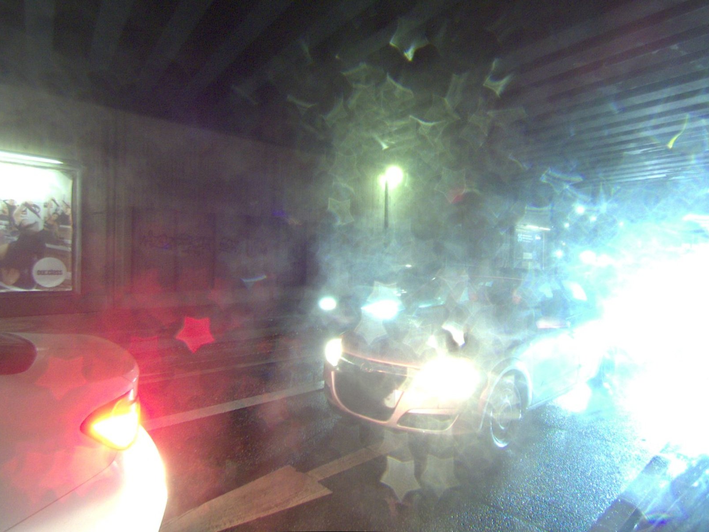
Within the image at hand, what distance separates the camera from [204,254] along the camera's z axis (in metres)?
11.6

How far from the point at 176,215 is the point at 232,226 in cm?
164

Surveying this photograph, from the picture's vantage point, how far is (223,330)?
832cm

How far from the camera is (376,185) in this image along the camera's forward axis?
16.3m

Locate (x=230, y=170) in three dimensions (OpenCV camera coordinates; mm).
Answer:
(-3451, -2562, 12068)

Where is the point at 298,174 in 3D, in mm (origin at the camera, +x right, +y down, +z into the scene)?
(-1757, -2752, 13712)

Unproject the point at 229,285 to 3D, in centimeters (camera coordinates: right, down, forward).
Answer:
(-351, 53, 1214)

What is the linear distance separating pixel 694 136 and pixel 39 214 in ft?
58.6

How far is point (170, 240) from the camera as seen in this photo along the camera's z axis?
10.9 metres

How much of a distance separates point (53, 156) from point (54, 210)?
1.13m

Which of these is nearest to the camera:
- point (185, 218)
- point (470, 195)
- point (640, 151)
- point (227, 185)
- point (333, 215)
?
point (185, 218)

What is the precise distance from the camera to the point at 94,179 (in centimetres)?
967

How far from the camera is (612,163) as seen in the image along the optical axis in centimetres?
1767

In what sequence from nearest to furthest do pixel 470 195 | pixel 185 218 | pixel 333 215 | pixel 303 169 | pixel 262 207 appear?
pixel 185 218, pixel 262 207, pixel 303 169, pixel 333 215, pixel 470 195

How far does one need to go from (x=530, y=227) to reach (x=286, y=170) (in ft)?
55.4

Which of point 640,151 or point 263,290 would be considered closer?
point 263,290

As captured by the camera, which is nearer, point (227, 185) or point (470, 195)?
point (227, 185)

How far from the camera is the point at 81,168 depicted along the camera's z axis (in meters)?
9.35

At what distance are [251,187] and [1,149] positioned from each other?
590cm

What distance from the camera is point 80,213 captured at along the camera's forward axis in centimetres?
936

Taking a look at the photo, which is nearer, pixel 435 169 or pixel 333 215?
pixel 333 215

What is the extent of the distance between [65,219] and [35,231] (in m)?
0.62

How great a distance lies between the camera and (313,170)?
1415 cm
